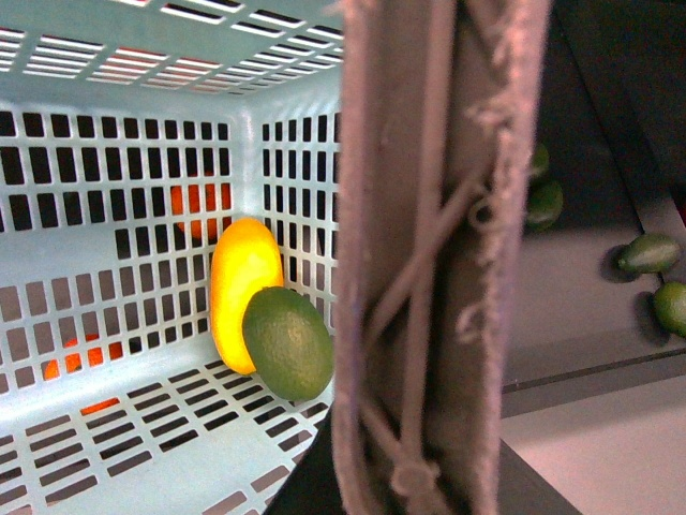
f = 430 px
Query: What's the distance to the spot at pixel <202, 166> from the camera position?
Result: roughly 31.5 cm
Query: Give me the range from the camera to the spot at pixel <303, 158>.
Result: roughly 28.7 cm
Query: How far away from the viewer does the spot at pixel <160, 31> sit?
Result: roughly 16.9 cm
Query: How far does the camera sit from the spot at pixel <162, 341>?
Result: roughly 31.9 cm
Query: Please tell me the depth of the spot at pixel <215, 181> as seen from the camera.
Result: roughly 31.8 cm
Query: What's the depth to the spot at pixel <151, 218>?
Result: roughly 29.3 cm
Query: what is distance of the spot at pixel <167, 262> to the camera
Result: roughly 31.6 cm
